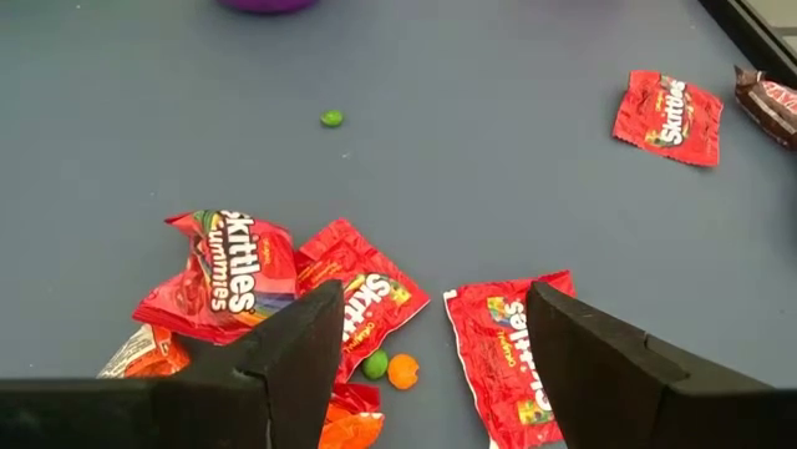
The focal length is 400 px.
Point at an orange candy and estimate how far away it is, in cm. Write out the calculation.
Position in the image: (402, 368)
Edges: (403, 354), (403, 389)
Span in the image = 389 − 354 = 35 px
True span ≈ 1.6 cm
Depth = focal length × true span ÷ span in the image = 400 × 1.6 ÷ 35 = 18.3 cm
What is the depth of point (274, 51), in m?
0.33
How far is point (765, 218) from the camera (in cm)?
26.9
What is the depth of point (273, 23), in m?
0.34
